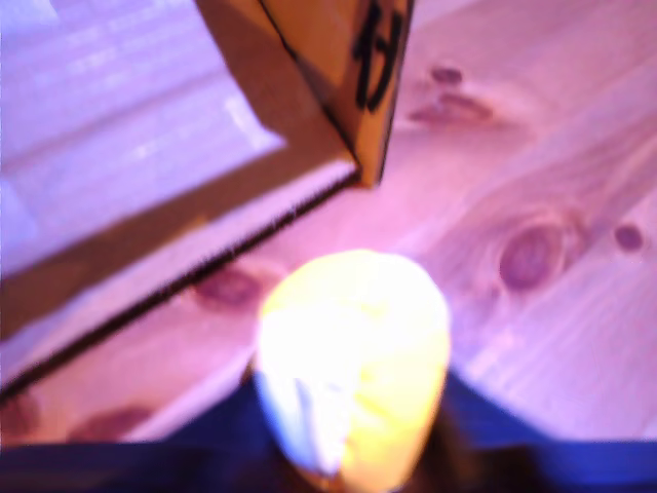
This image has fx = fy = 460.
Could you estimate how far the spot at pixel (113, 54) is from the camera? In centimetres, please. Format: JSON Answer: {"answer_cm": 15.1}
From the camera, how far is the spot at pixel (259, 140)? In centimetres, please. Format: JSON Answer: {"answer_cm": 16.4}
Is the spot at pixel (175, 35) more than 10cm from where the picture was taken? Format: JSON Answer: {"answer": true}
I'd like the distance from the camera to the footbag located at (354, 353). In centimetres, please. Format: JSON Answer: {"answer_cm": 9.1}
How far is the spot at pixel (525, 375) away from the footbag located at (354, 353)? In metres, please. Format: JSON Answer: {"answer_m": 0.079}
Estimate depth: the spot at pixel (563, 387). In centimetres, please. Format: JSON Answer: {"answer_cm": 14.2}
